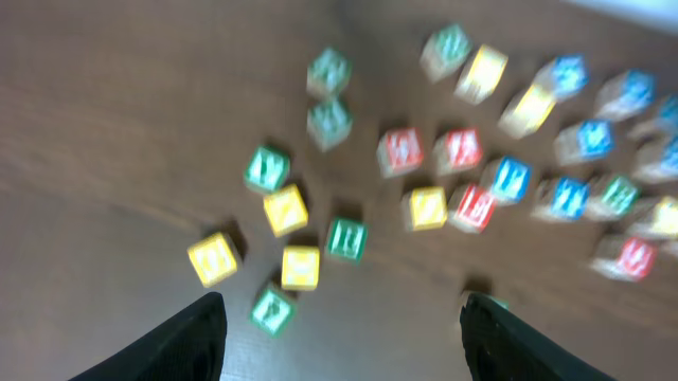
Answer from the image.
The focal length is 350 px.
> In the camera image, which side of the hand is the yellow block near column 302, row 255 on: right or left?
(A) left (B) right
A
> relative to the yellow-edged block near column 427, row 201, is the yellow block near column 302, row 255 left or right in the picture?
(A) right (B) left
B
